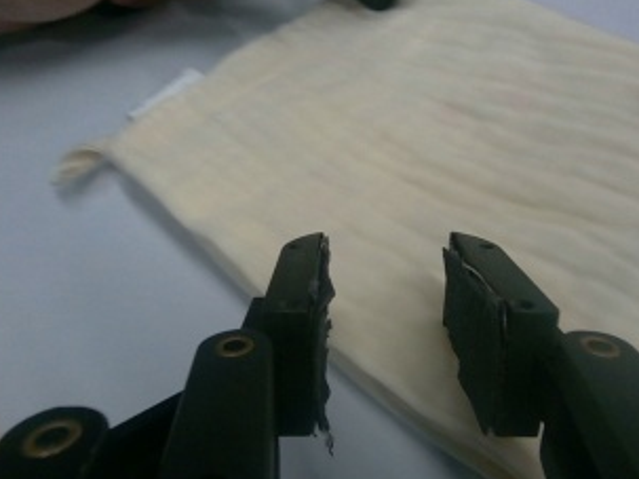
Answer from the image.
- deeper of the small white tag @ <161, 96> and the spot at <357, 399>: The small white tag @ <161, 96>.
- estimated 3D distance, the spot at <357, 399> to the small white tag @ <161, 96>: 14.5 centimeters.
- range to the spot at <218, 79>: 19.0 centimeters.
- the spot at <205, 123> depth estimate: 17.9 centimeters.
